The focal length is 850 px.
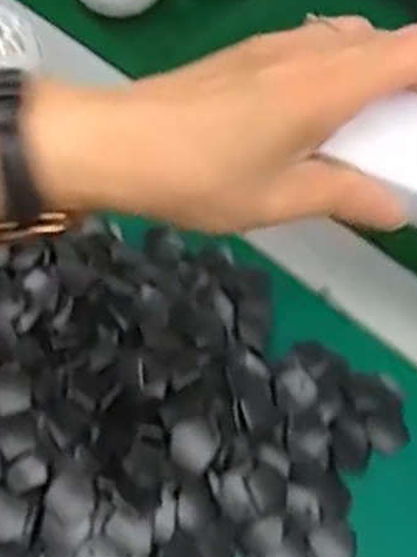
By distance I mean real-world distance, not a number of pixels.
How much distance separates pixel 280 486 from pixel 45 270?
135mm

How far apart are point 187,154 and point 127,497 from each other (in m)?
0.141

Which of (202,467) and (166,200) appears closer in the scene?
(166,200)

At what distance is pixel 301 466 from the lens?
35.9 cm

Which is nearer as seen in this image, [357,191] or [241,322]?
[357,191]

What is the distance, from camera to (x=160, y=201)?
0.901 feet

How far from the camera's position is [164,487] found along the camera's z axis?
0.338 m

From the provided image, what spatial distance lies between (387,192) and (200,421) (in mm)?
119

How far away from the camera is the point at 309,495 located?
35.4cm

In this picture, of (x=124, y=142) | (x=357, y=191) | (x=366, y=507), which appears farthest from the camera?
(x=366, y=507)

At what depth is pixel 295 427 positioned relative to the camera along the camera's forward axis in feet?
1.223

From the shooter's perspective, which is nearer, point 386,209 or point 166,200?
point 166,200

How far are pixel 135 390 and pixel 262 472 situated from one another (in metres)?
0.060

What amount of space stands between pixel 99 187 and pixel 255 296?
0.507 ft

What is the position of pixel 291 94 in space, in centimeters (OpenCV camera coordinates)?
(2.7, -6.0, 27.0)

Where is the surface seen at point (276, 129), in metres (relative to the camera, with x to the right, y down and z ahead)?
(0.022, -0.049, 0.273)

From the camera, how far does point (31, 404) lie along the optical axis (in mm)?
347

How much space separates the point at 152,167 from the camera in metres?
0.266

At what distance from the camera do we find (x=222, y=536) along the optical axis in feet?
1.142

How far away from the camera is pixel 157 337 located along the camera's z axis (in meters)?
0.371

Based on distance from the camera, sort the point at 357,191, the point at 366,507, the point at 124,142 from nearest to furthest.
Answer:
the point at 124,142
the point at 357,191
the point at 366,507

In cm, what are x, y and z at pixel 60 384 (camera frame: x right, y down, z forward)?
(-6.0, 4.2, 35.1)

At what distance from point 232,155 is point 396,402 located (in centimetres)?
16.3
